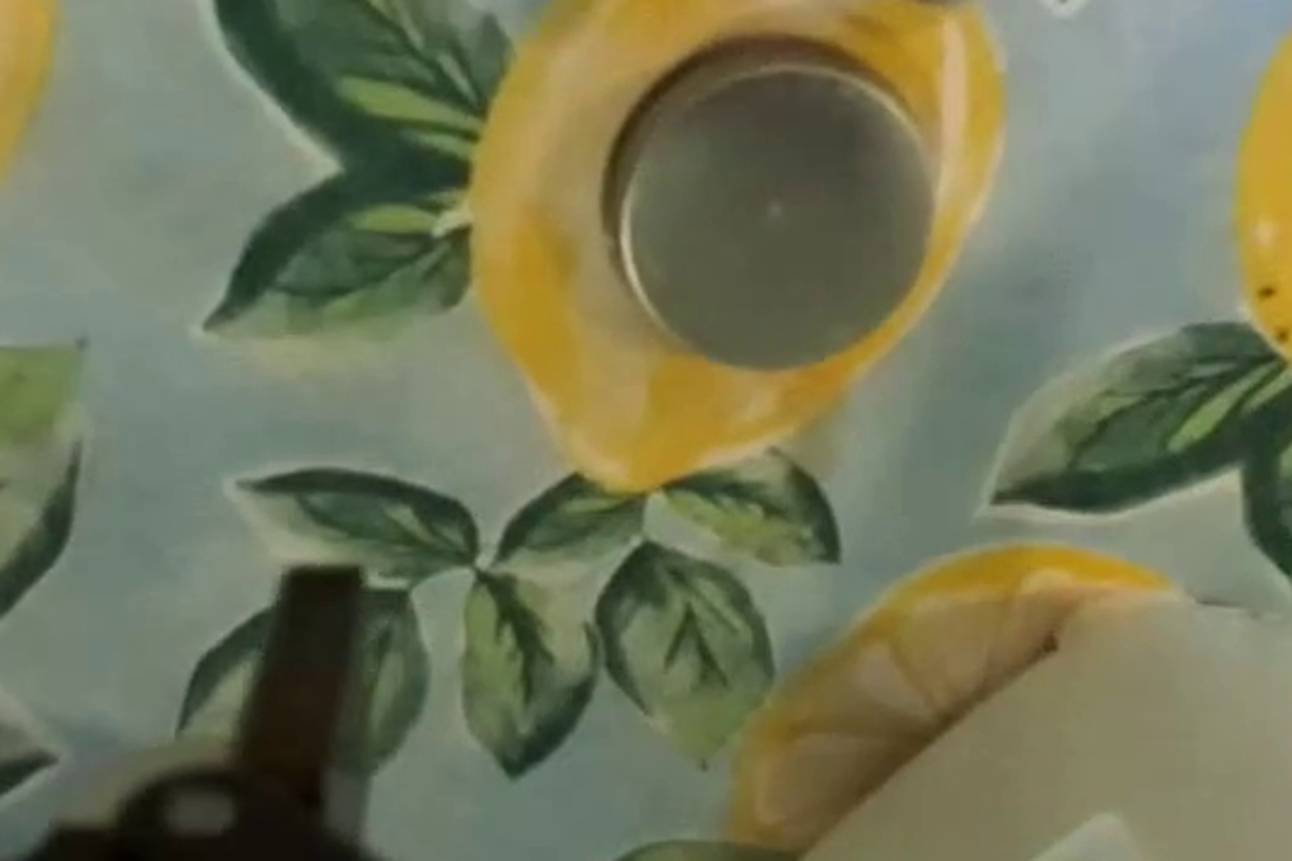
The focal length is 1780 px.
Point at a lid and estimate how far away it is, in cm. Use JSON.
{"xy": [779, 207], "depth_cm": 23.0}
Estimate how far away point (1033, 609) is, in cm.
26.9
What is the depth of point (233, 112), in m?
0.227
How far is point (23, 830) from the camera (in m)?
0.268
